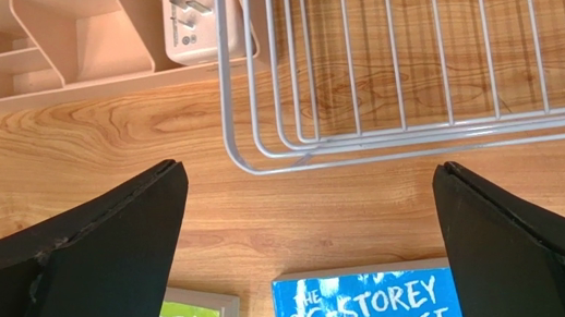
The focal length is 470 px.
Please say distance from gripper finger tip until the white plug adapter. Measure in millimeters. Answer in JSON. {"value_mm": 205}
